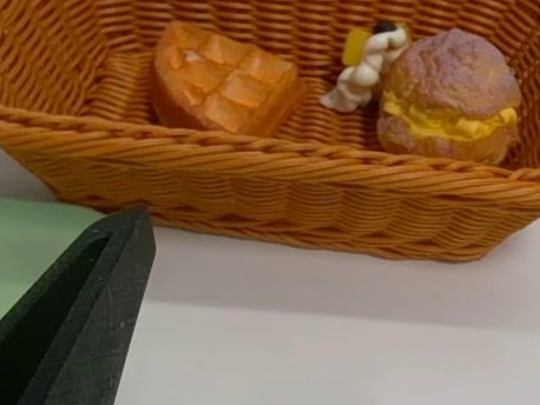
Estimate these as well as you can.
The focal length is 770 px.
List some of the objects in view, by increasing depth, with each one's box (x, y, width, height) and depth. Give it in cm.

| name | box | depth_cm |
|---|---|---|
| cream puff | [378, 28, 143, 137] | 37.9 |
| brown waffle bread | [151, 21, 148, 116] | 39.0 |

